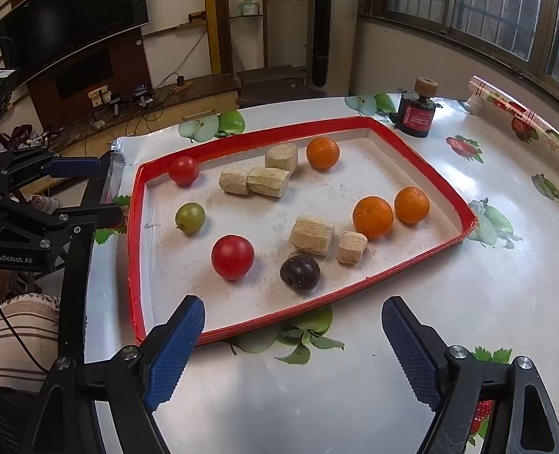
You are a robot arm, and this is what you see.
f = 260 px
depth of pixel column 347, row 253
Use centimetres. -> 19 centimetres.
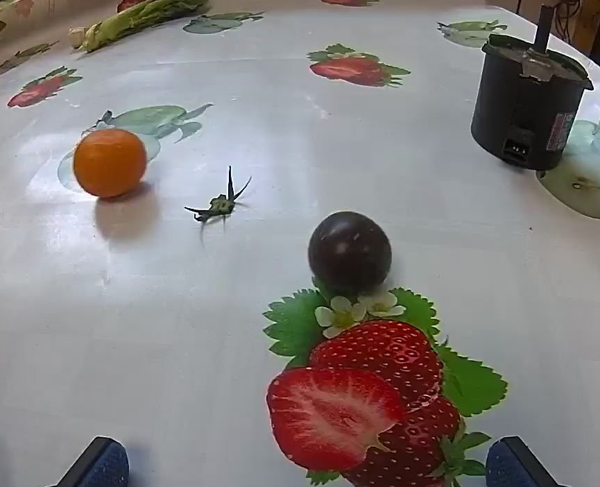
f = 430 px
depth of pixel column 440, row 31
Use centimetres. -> 40 centimetres.
